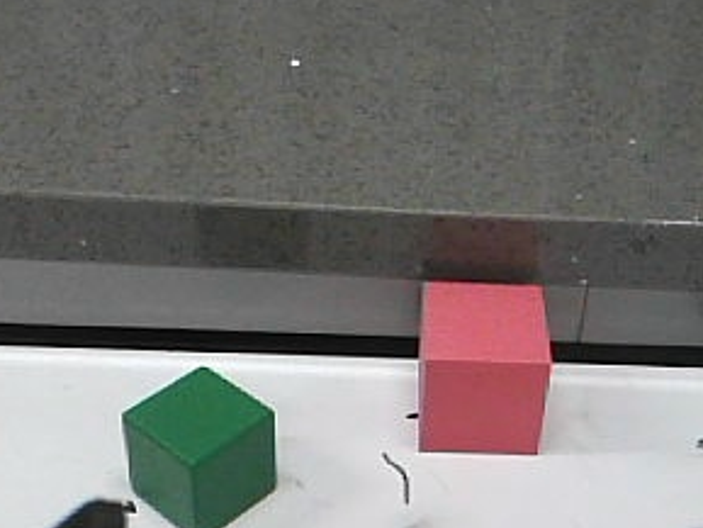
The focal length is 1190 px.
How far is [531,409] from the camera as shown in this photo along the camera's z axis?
0.557 m

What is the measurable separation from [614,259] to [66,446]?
0.282 meters

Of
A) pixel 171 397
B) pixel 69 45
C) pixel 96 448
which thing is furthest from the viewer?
pixel 69 45

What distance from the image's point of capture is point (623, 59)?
71.7 cm

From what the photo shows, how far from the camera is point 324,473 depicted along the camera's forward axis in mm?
566

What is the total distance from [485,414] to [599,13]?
1.069 ft

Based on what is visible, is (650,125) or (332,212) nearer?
(332,212)

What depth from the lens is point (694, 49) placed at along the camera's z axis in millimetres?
728

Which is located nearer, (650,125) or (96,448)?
(96,448)

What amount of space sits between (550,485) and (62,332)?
0.272 metres

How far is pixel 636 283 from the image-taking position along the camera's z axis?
59.8 centimetres

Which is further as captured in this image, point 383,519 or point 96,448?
point 96,448

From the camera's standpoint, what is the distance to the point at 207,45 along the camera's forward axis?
71.7cm

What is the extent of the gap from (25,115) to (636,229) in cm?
32.1

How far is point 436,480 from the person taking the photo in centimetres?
56.1

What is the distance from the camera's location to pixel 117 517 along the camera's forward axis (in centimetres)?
10.6

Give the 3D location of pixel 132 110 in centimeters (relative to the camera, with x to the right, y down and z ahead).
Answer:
(-11.6, -8.1, 65.1)

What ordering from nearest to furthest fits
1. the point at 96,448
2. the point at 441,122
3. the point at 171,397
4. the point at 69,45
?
the point at 171,397 < the point at 96,448 < the point at 441,122 < the point at 69,45

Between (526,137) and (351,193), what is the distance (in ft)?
0.361

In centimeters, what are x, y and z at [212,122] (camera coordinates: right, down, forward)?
(-7.3, -7.4, 64.3)

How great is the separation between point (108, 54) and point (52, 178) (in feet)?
0.431

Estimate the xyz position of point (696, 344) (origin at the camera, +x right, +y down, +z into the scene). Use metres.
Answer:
(0.186, 0.043, 0.630)

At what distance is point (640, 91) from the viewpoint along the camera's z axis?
2.239ft
